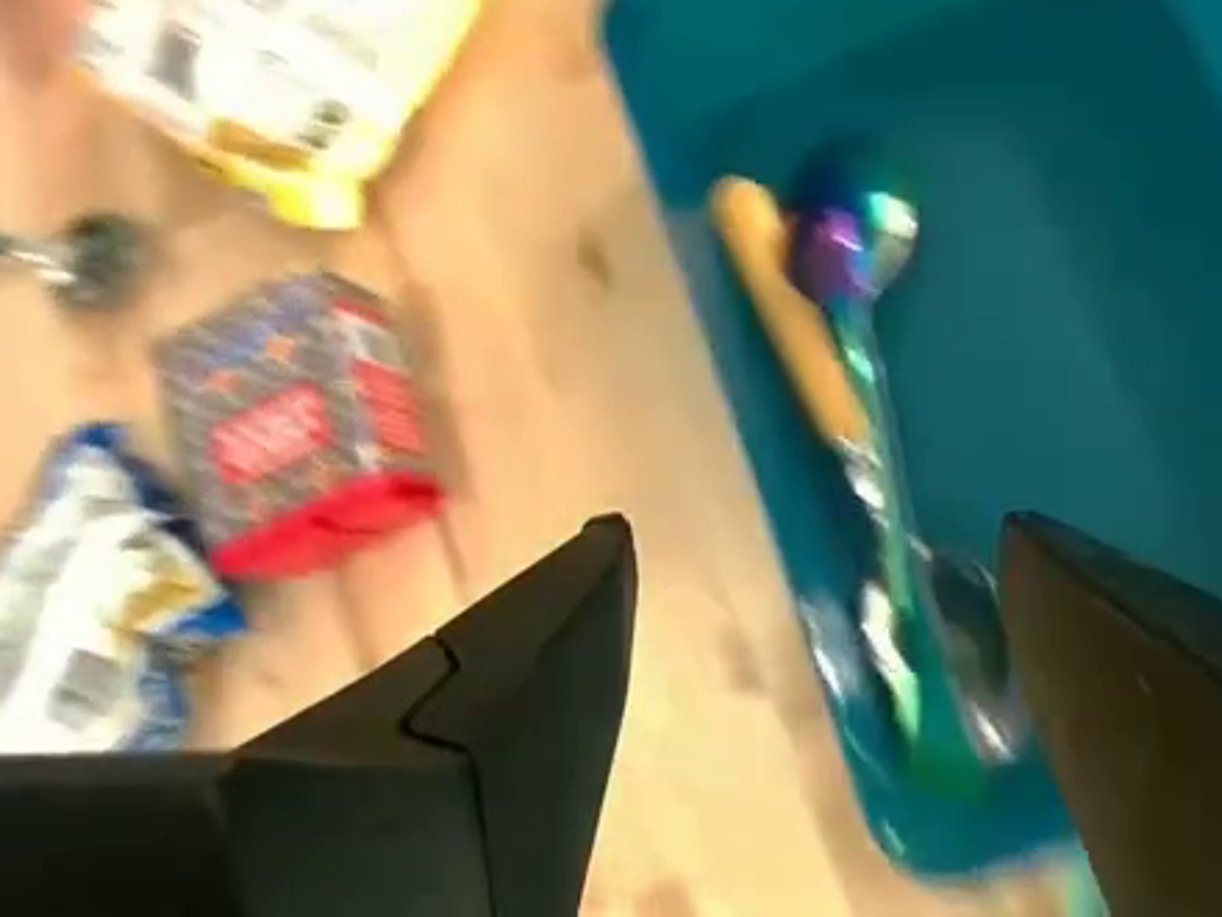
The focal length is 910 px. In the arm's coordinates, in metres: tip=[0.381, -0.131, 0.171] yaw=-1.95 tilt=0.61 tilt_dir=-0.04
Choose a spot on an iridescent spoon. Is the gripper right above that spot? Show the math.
Iridescent spoon: pixel (931, 621)
Spot straight below the gripper: (913, 595)
Gap right in the picture ≈ 0.005 m
Gap up in the picture ≈ -0.007 m
Picture right, in the arm's axes = (cos(yaw), sin(yaw)) = (cos(-1.95), sin(-1.95)) = (-0.370, -0.929)
Picture up, in the arm's axes = (-sin(yaw), cos(yaw)) = (0.929, -0.370)
Move = gap right · picture right + gap up · picture up = 0.005 · (-0.370, -0.929) + (-0.007) · (0.929, -0.370) = (-0.008, -0.002) m
New position = tip + move = (0.381, -0.131) + (-0.008, -0.002) = (0.373, -0.133) m
Distance to move = √((-0.008)² + (-0.002)²) = 0.008 m
Lined up (within 0.02 m)? 0.008 < 0.02, so yes
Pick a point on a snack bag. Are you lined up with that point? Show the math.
Snack bag: pixel (37, 671)
Spot straight below the gripper: (913, 595)
Gap right in the picture ≈ -0.277 m
Gap up in the picture ≈ -0.025 m
Picture right, in the arm's axes = (cos(yaw), sin(yaw)) = (cos(-1.95), sin(-1.95)) = (-0.370, -0.929)
Picture up, in the arm's axes = (-sin(yaw), cos(yaw)) = (0.929, -0.370)
Move = gap right · picture right + gap up · picture up = -0.277 · (-0.370, -0.929) + (-0.025) · (0.929, -0.370) = (0.079, 0.267) m
New position = tip + move = (0.381, -0.131) + (0.079, 0.267) = (0.460, 0.136) m
Distance to move = √(0.079² + 0.267²) = 0.278 m
Lined up (within 0.02 m)? 0.278 ≥ 0.02, so no
